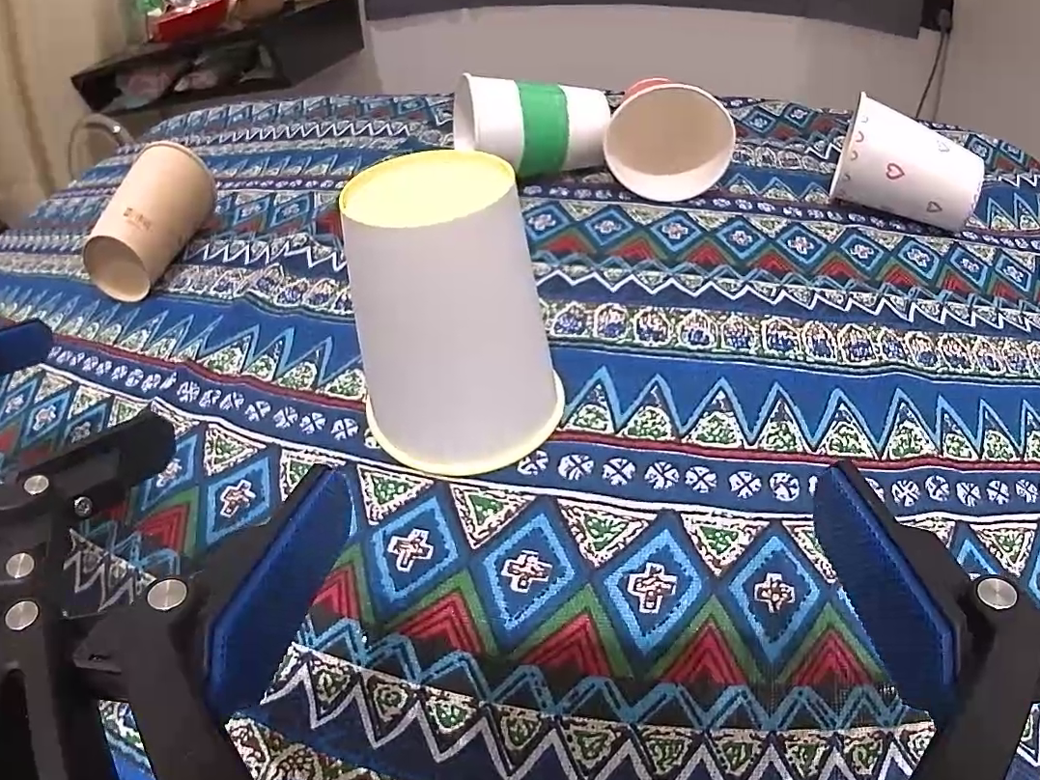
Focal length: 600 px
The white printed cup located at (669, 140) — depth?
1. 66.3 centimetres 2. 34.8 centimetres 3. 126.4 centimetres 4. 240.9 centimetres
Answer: 2
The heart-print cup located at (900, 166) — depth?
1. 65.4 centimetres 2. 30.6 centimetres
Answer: 2
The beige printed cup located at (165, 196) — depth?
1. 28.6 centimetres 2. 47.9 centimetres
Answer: 1
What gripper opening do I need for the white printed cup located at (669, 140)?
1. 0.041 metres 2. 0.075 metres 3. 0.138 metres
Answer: 2
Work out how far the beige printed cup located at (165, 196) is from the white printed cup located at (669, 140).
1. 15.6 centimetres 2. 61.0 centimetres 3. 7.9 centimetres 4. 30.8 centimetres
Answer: 4
